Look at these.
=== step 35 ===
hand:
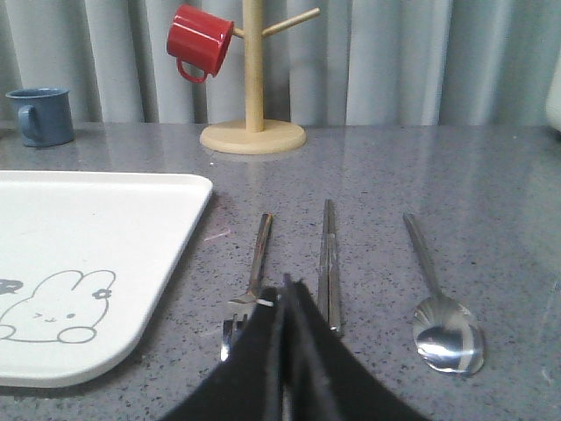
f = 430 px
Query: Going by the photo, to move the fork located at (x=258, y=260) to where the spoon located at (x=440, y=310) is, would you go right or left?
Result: Right
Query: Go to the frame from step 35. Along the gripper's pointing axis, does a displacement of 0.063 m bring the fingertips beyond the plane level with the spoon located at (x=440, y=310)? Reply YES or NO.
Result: NO
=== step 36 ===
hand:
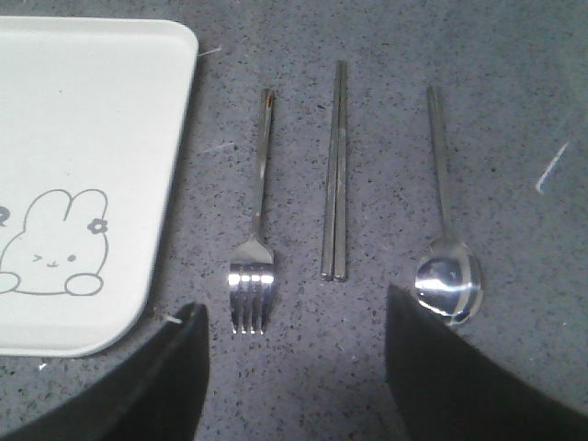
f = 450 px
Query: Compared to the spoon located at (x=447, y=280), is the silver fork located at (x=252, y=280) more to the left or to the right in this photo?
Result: Left
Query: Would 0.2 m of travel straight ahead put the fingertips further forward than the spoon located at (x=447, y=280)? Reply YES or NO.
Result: YES
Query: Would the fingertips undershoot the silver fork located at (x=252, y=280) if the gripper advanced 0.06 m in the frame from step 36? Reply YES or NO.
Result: YES
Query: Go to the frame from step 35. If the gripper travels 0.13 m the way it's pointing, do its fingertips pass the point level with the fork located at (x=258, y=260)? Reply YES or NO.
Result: NO
